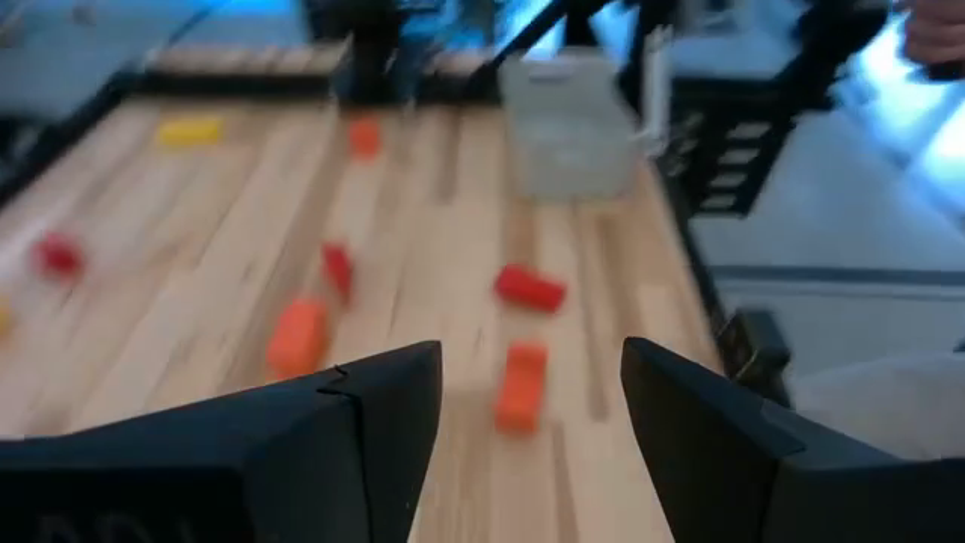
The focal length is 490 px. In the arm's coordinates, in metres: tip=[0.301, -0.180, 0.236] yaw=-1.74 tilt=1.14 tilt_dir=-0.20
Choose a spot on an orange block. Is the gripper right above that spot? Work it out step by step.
Orange block: at (299, 340)
Spot straight below the gripper: below the image
Offset right in the image ≈ -0.149 m
Offset up in the image ≈ 0.174 m
Image right, in the arm's axes = (cos(yaw), sin(yaw)) = (cos(-1.74), sin(-1.74)) = (-0.168, -0.986)
Image up, in the arm's axes = (-sin(yaw), cos(yaw)) = (0.986, -0.168)
Move = offset right × image right + offset up × image up = -0.149 × (-0.168, -0.986) + 0.174 × (0.986, -0.168) = (0.197, 0.118) m
Target = tip + move = (0.301, -0.180) + (0.197, 0.118) = (0.498, -0.062) m
Length of the move = √(0.197² + 0.118²) = 0.230 m
Lined up (within 0.02 m)? 0.230 ≥ 0.02, so no
